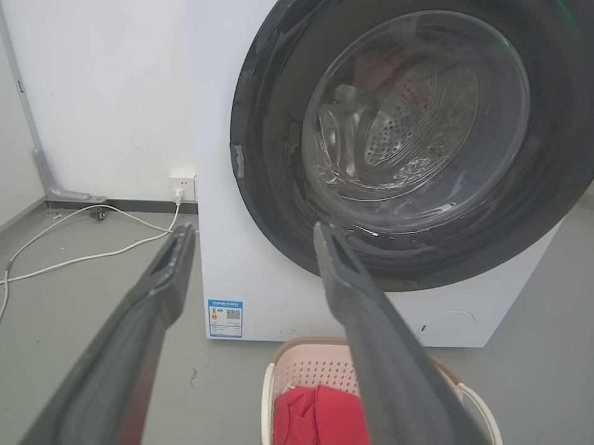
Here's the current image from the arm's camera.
range the surface at column 161, row 118 to the surface at column 168, row 33 ... 11 in
measured depth of the surface at column 574, row 66 ... 15 in
estimated depth of the surface at column 413, row 222 ... 21 in
depth at the surface at column 529, row 52 ... 15 in
